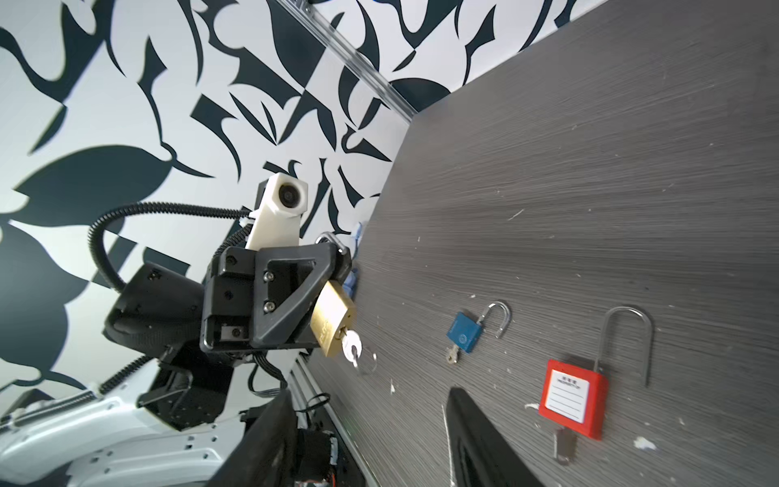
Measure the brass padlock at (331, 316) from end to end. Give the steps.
Real size ≈ 3.7 cm
Edge pixels: (320, 346), (343, 289)
Apparent size = √((343 - 320)² + (346 - 289)²) = 61 px
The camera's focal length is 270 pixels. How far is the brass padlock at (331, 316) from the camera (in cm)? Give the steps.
Distance = focal length × real size / apparent size = 270 × 3.7 / 61 = 16.4 cm
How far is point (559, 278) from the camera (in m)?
0.287
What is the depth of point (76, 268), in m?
0.522
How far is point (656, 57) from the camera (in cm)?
30.7
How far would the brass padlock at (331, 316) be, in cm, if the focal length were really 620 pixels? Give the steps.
Distance = focal length × real size / apparent size = 620 × 3.7 / 61 = 37.6 cm
